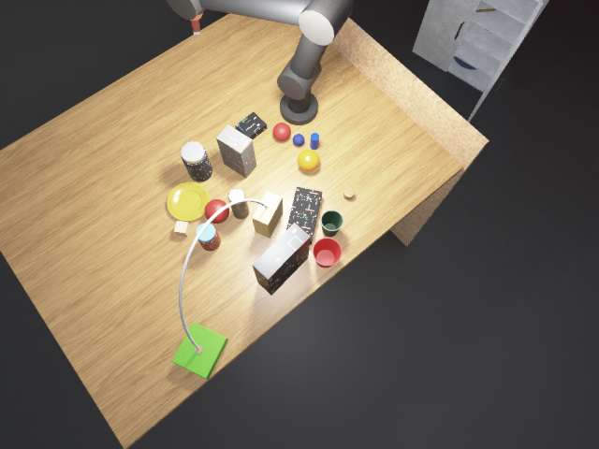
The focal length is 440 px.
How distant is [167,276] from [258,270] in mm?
368

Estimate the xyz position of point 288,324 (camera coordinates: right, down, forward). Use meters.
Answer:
(-0.053, 0.494, 2.164)

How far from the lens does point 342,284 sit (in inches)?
88.08

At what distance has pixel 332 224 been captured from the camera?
1424 mm

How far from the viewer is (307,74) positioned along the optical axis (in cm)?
133.7

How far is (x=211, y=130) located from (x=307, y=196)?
43.9 centimetres

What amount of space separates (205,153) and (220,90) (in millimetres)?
361

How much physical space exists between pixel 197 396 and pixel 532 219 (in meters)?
1.959

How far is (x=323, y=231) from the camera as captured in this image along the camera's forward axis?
1.388m

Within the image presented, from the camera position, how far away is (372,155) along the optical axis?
4.990 feet

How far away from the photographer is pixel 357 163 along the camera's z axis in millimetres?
1510

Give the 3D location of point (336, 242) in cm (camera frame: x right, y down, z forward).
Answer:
(11.3, 5.6, 132.9)

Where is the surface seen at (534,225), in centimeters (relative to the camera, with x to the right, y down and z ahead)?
(127.5, 0.8, 236.5)

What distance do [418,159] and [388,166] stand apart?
0.111 metres

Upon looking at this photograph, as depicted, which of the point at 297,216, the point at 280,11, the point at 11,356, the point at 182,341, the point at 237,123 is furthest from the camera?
the point at 11,356

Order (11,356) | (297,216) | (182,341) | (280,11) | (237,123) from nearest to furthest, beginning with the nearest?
(280,11), (182,341), (297,216), (237,123), (11,356)

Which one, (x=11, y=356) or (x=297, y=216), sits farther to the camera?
(x=11, y=356)

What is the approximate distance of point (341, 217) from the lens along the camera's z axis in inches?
53.13

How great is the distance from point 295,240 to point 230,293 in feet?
0.996

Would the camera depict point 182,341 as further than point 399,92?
No

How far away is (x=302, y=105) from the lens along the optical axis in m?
1.498

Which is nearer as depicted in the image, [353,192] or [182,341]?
[182,341]

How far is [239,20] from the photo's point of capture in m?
1.735
